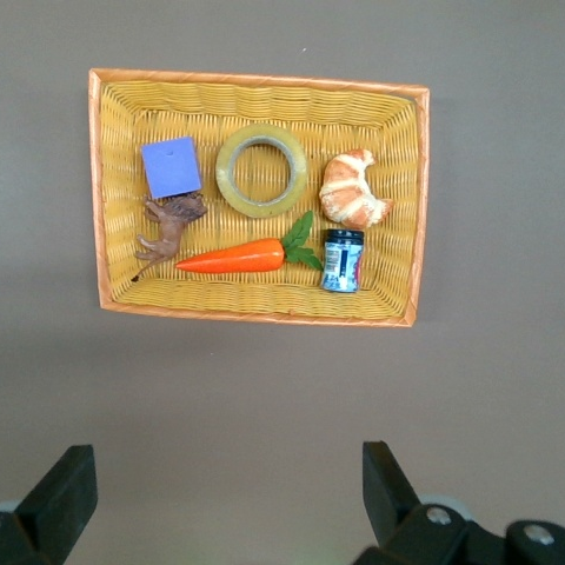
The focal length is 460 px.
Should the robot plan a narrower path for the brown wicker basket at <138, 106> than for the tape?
No
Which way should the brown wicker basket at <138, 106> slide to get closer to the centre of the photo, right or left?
Right
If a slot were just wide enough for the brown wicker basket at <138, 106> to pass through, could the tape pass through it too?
Yes
